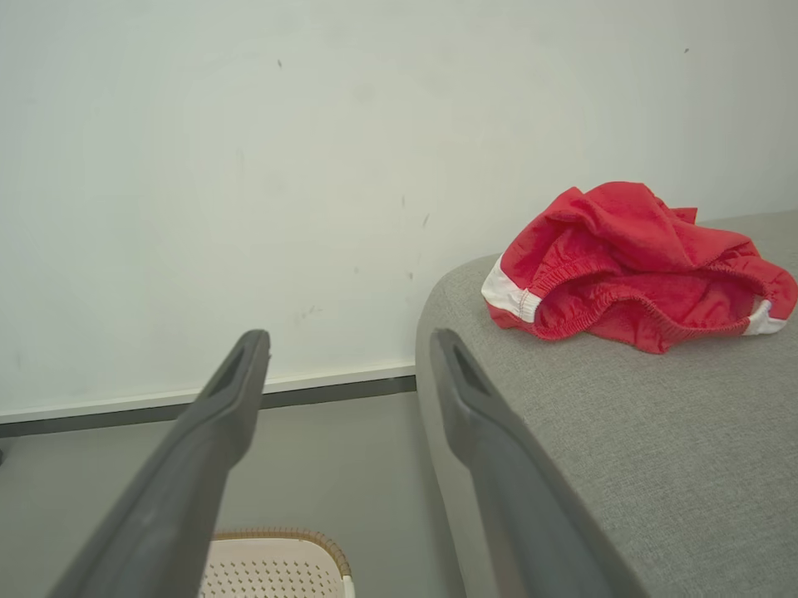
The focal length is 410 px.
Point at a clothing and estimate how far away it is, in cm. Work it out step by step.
Pixel: (613, 268)
Endpoints: (633, 345), (652, 192)
Size in pixels = sqrt((652 - 633)^2 + (345 - 192)^2) = 154 px
Actual size: about 11.9 cm
Distance from the camera = focal length * actual size / size in pixels = 410 * 11.9 / 154 = 31.7 cm
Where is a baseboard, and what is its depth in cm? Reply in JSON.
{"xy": [294, 383], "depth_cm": 80.0}
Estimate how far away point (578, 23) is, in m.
0.52
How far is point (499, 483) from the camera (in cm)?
6.7
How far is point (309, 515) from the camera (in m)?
0.62
